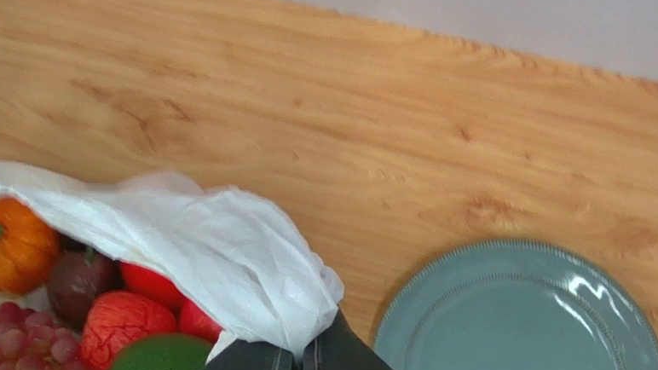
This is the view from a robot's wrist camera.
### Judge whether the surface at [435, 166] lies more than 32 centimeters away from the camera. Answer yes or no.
yes

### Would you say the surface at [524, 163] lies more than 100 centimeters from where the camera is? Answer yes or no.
no

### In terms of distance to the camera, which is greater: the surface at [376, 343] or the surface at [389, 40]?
The surface at [389, 40] sits farther back.

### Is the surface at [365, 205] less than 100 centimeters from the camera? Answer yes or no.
yes

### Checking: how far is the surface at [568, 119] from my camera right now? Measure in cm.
Close to 48.9 centimeters.

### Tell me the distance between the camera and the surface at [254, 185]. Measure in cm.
Close to 48.8 centimeters.

